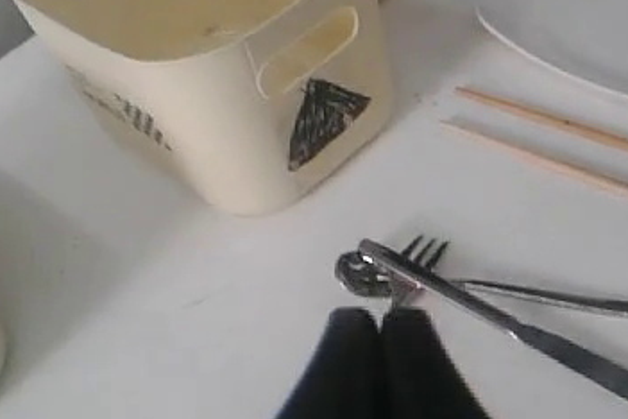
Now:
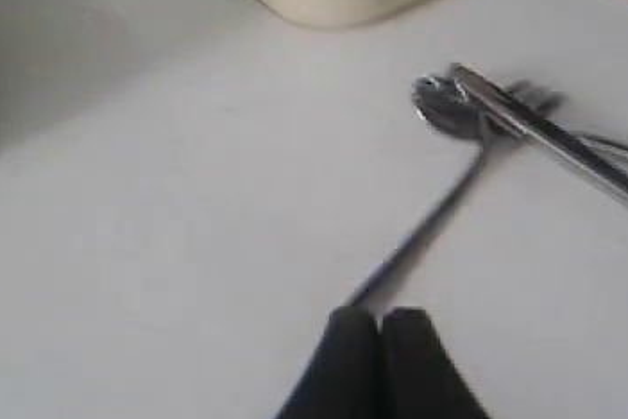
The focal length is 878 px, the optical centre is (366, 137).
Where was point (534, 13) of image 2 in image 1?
[417, 171]
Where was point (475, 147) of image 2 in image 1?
[386, 301]
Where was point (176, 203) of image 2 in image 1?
[172, 396]
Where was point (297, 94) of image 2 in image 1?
[248, 279]
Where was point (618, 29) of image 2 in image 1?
[481, 176]
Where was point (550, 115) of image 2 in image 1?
[438, 268]
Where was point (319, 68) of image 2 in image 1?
[260, 252]
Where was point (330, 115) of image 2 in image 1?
[276, 294]
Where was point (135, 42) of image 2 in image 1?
[109, 253]
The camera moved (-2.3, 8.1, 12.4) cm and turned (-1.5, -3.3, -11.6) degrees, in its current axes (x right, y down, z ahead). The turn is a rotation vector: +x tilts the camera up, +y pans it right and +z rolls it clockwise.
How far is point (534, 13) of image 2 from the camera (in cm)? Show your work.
Match in image 1: (417, 171)
Lens distortion: small
With the camera's turn undone = (417, 171) rotated by (1.5, 3.3, 11.6) degrees = (462, 163)
Disparity in y = 163 − 13 = 150 px
Pixels from centre = 163 − 137 = 26 px
Depth = (focal length × move down − pixels from centre × move ahead) ÷ disparity = (878 × 8.1 − 26 × 12.4) ÷ 150 = (7111.8 − 322.4) ÷ 150 = 6789.4 ÷ 150 = 45.3 cm
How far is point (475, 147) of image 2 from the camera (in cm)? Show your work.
Match in image 1: (386, 301)
Lens distortion: small
With the camera's turn undone = (386, 301) rotated by (1.5, 3.3, 11.6) degrees = (405, 284)
Disparity in y = 284 − 147 = 137 px
Pixels from centre = 284 − 137 = 147 px
Depth = (focal length × move down − pixels from centre × move ahead) ÷ disparity = (878 × 8.1 − 147 × 12.4) ÷ 137 = (7111.8 − 1822.8) ÷ 137 = 5289 ÷ 137 = 38.6 cm
